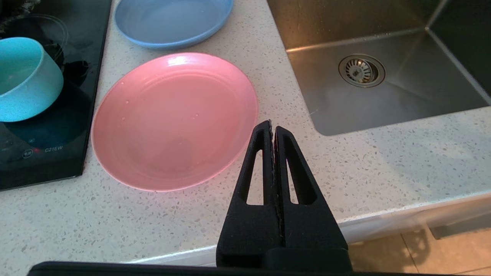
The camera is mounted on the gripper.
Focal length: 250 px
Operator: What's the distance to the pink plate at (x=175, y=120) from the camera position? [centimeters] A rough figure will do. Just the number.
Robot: 31
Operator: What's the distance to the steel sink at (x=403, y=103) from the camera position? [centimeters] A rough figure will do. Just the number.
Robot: 57
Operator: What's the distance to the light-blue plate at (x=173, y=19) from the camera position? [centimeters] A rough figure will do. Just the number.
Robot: 43
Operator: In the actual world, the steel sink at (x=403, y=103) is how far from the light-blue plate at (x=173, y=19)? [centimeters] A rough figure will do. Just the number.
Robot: 52
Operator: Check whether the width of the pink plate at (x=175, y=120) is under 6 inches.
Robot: no
